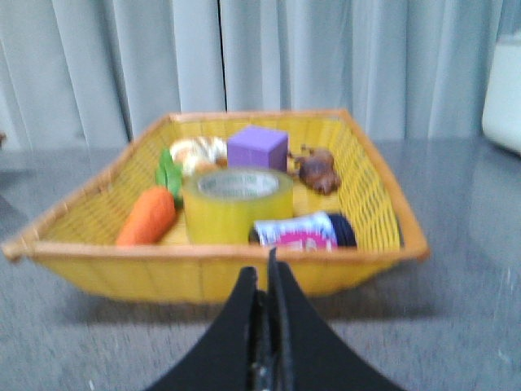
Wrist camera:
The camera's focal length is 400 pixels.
If a vertical line is drawn on the image halfway between the purple foam block at pixel [256, 147] and the toy carrot at pixel [151, 217], is the toy carrot at pixel [151, 217] to its left or right?
[A] right [B] left

B

Moving from the toy carrot at pixel [151, 217] to the purple foam block at pixel [256, 147], does the horizontal pixel coordinate increase?
[A] yes [B] no

A

